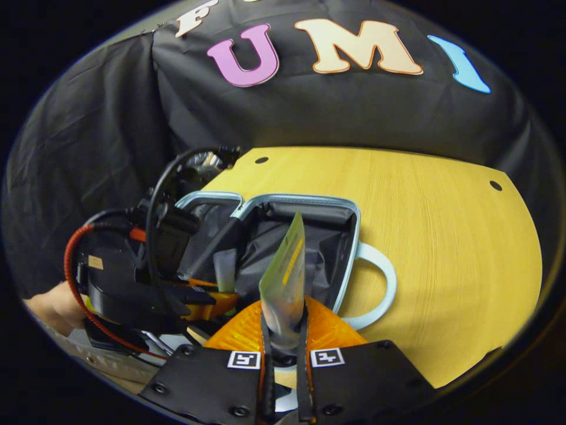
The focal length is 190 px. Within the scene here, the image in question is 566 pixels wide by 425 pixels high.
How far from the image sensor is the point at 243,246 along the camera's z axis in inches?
15.12

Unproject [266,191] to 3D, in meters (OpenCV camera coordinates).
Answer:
(-0.048, -0.071, 0.561)

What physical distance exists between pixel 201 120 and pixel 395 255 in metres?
0.944

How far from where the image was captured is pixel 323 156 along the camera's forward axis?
65.1 centimetres

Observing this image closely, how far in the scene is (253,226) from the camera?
416 millimetres

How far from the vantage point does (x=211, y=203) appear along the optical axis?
1.633 ft

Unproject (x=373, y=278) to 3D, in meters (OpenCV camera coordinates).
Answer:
(0.160, 0.132, 0.287)

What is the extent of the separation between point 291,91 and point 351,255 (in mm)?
620

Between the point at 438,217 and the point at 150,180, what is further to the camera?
the point at 150,180

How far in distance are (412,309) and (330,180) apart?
1.423 feet

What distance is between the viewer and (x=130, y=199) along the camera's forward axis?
692mm

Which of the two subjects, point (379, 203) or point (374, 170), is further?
point (374, 170)

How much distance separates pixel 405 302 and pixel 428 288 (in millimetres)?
57

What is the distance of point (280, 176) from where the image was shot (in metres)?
0.607

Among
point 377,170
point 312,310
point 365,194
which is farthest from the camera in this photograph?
point 377,170

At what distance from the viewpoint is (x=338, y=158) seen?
2.033ft

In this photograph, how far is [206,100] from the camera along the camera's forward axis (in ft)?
2.116
